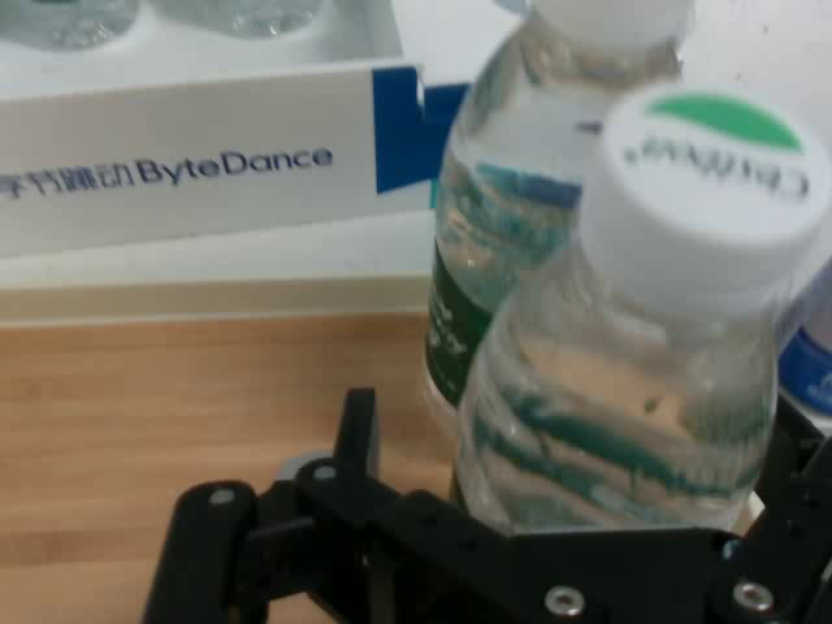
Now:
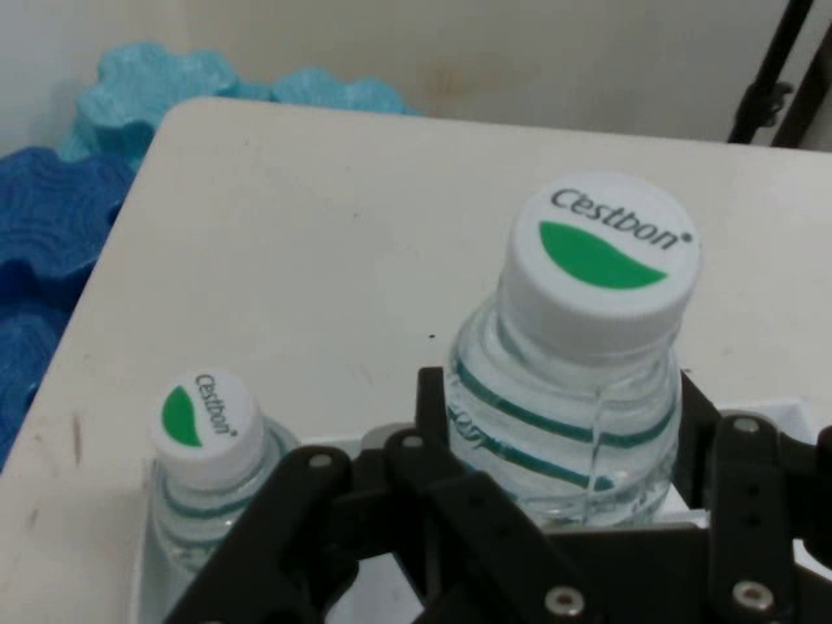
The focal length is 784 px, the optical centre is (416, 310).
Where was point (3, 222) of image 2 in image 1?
out of view
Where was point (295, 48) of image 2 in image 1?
out of view
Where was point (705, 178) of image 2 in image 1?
out of view
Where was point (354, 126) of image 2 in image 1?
out of view
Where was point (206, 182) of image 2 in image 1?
out of view
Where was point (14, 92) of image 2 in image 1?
out of view
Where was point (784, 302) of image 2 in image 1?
out of view
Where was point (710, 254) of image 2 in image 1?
out of view
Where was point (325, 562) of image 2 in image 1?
on the gripper
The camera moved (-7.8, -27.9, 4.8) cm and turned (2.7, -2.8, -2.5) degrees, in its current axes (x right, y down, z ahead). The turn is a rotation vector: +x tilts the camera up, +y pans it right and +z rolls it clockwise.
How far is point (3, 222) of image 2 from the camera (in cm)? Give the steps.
Same point in image 1: out of view, so can't triangulate
Depth by eye ≈ 56.7 cm
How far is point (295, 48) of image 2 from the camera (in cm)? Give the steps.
Same point in image 1: out of view, so can't triangulate
Depth by eye ≈ 94.2 cm
